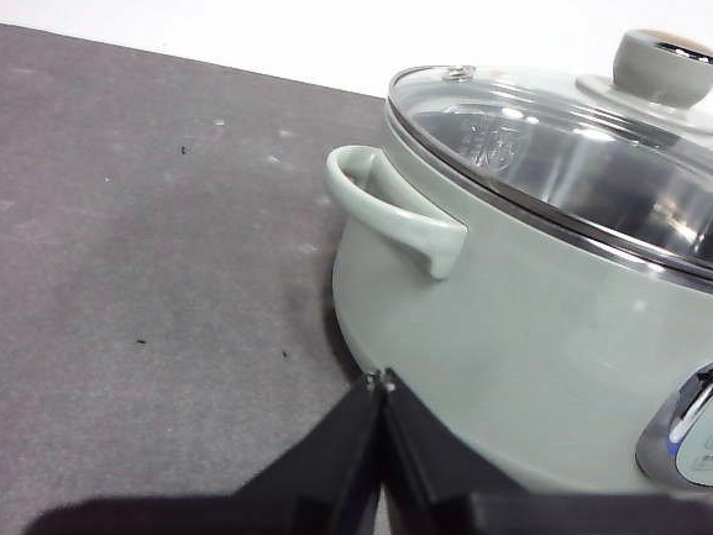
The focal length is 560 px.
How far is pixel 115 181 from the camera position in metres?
0.429

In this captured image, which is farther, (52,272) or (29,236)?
(29,236)

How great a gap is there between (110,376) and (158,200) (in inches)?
6.96

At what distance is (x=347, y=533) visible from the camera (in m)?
0.084

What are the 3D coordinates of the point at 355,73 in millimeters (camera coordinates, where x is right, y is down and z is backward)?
(-1, -267, -778)

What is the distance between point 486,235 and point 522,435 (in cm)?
8.3

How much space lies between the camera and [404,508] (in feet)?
0.296

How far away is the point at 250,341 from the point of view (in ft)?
1.032

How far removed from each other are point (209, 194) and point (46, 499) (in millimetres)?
267

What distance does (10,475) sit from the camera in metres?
0.224

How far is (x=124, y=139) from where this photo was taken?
1.609ft

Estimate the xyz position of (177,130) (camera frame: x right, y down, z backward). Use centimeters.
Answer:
(-16.5, -12.7, -53.0)

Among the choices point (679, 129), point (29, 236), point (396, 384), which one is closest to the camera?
point (396, 384)

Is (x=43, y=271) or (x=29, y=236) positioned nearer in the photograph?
(x=43, y=271)

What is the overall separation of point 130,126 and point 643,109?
423 mm

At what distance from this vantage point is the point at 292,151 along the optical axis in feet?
1.808

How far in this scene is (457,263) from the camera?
8.68 inches

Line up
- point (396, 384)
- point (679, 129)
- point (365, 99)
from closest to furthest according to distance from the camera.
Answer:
point (396, 384), point (679, 129), point (365, 99)

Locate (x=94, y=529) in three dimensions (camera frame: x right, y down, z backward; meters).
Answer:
(-0.025, 0.025, -0.054)

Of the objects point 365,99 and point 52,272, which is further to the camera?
point 365,99

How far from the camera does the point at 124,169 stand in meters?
0.444

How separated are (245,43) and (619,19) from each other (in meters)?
0.518

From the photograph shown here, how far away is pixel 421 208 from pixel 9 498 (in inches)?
7.58
